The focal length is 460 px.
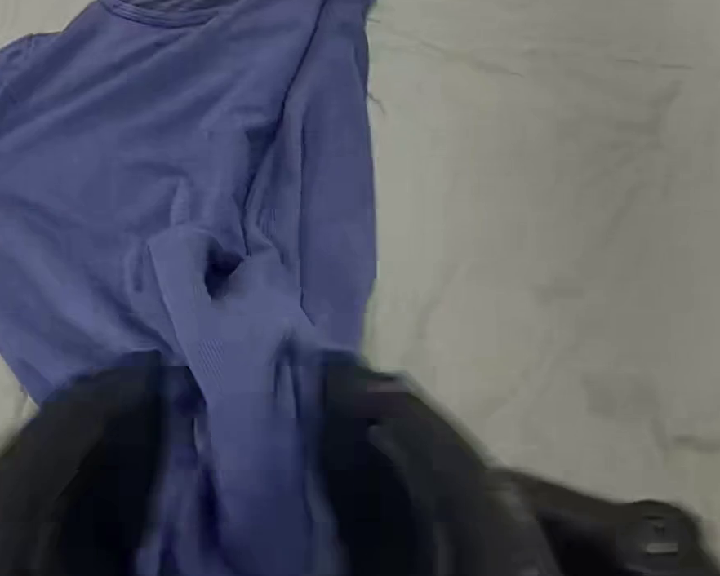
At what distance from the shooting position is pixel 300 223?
0.228m

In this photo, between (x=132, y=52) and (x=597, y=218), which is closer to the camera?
(x=597, y=218)

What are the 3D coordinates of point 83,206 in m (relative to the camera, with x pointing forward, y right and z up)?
(0.218, -0.149, 0.039)

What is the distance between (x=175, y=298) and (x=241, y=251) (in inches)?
1.55

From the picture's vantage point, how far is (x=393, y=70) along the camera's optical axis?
0.939ft

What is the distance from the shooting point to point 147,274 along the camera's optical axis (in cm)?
20.1

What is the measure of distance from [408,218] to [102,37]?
27.9 centimetres

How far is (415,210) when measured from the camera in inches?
9.49

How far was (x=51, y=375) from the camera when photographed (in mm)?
180

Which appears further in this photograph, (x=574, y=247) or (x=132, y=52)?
(x=132, y=52)

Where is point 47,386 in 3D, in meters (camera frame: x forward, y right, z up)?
(0.178, -0.136, -0.054)

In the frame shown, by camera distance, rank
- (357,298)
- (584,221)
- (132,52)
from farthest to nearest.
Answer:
(132,52) → (584,221) → (357,298)

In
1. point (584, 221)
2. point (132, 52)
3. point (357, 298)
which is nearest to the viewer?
point (357, 298)

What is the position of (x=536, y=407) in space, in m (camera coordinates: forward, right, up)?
(0.204, 0.081, -0.057)

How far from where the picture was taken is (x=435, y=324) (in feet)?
0.711

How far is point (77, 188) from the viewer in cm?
22.4

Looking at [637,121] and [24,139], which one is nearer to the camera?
[24,139]

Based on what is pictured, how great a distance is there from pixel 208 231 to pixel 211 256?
0.013m

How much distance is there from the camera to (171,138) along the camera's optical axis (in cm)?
24.8

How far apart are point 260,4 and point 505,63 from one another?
0.192 meters

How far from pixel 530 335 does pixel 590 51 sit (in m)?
0.246

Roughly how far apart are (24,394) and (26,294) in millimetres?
52

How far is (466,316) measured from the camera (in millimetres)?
219
